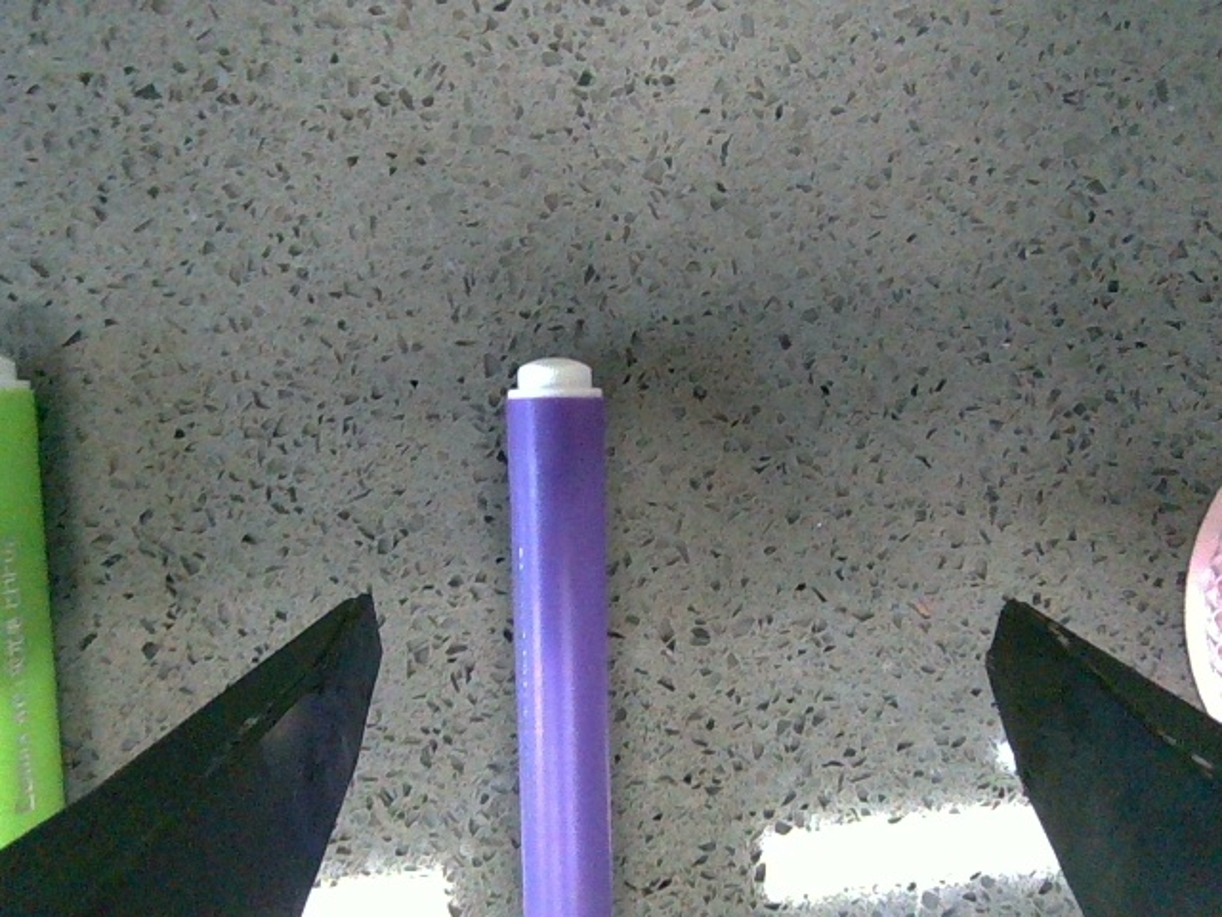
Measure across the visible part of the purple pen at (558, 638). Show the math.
Physical size ~ 1.5 cm
Edge pixels: (517, 639), (607, 637)
Apparent size = sqrt((607 - 517)**2 + (639 - 637)**2) = 90 px
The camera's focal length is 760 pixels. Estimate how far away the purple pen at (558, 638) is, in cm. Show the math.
Depth = focal length * physical size / apparent size = 760 * 1.5 / 90 = 12.7 cm
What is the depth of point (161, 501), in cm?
13.2
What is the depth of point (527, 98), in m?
0.131
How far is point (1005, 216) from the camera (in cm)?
13.6
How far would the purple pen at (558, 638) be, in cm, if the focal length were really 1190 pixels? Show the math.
Depth = focal length * physical size / apparent size = 1190 * 1.5 / 90 = 19.8 cm
